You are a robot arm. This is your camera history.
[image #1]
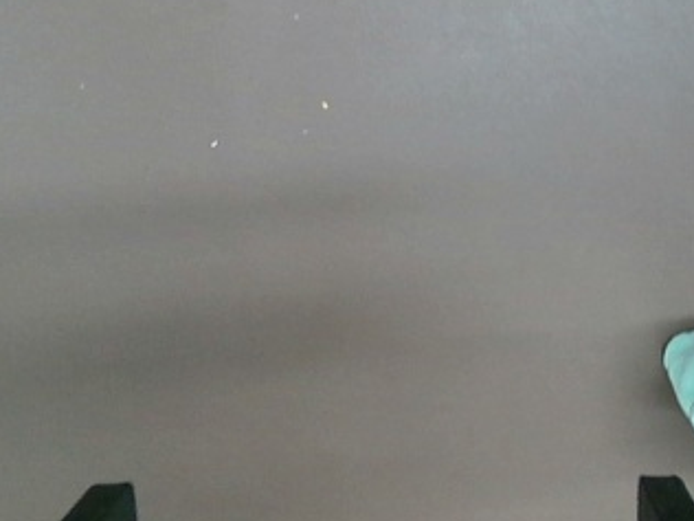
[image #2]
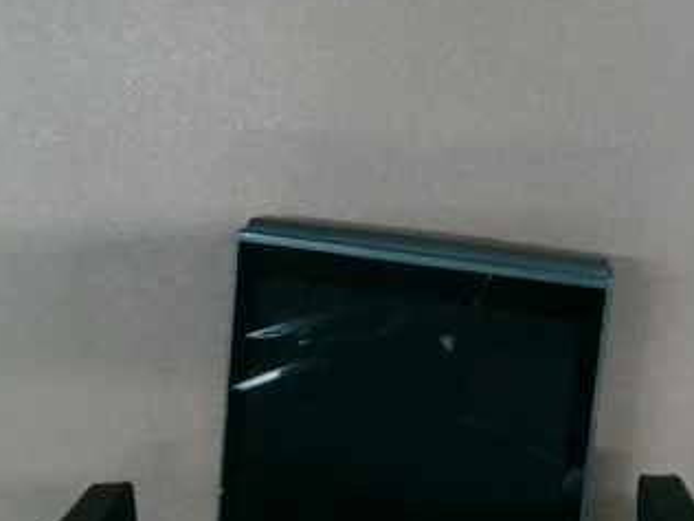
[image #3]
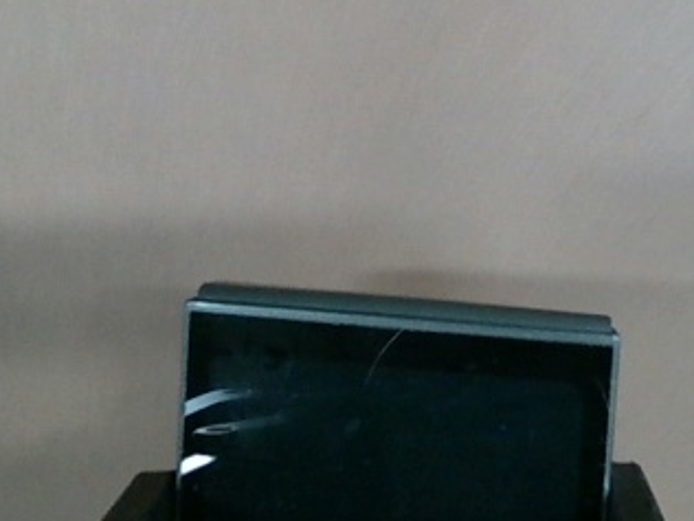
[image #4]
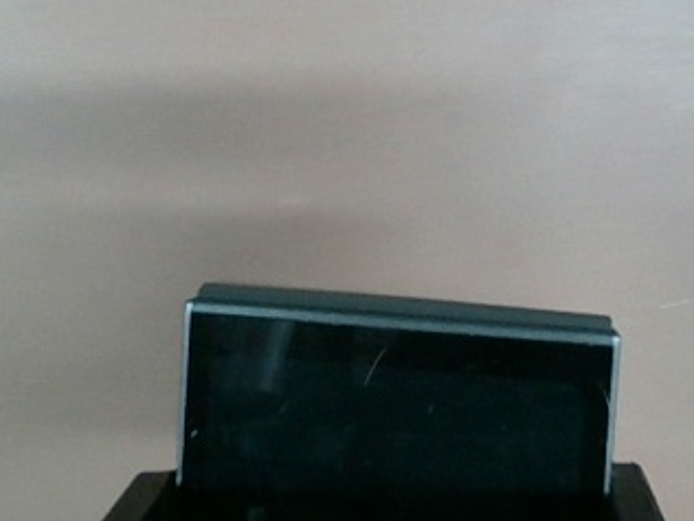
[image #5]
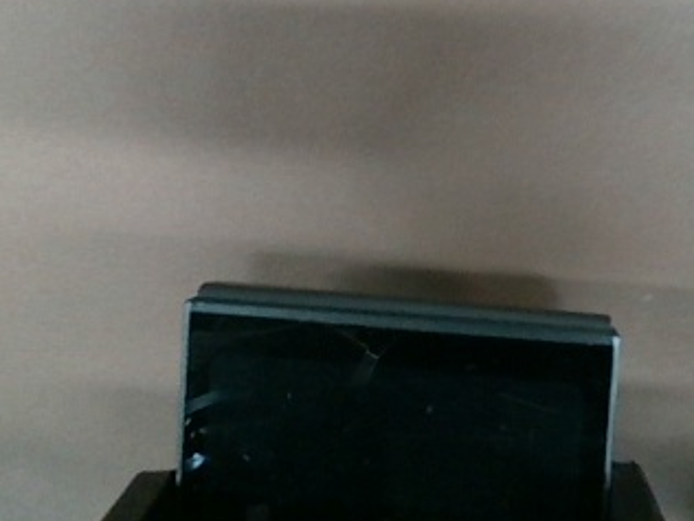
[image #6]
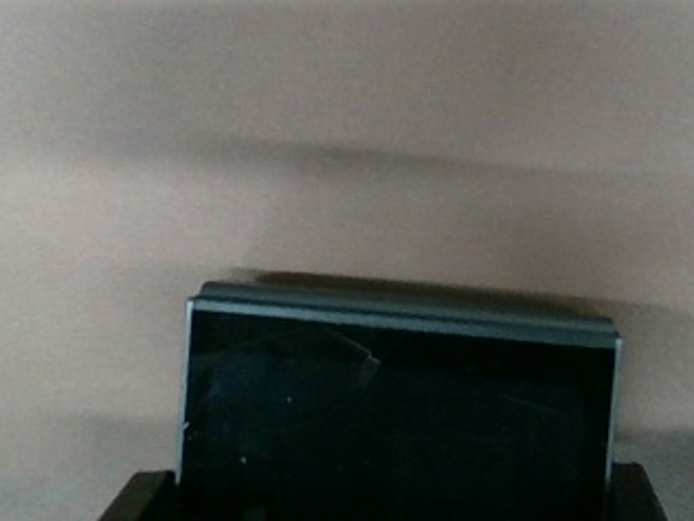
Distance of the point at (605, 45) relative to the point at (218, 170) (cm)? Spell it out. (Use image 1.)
Twenty-eight centimetres.
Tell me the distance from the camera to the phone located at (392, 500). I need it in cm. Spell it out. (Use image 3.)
Fourteen centimetres.
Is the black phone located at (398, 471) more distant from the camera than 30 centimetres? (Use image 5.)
No.
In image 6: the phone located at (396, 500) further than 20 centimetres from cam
No.
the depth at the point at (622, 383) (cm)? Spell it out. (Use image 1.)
Sixty centimetres.
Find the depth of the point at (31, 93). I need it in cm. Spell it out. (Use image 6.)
Sixteen centimetres.
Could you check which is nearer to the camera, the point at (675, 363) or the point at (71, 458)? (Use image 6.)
The point at (675, 363).
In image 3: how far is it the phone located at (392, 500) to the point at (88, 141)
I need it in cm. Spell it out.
Eleven centimetres.
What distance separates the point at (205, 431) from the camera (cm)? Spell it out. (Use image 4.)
Fifteen centimetres.
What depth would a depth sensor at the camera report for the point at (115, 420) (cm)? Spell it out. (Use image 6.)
Eighteen centimetres.
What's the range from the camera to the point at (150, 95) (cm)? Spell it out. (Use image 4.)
Thirty-two centimetres.
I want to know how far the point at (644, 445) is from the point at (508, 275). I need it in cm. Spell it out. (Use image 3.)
Five centimetres.
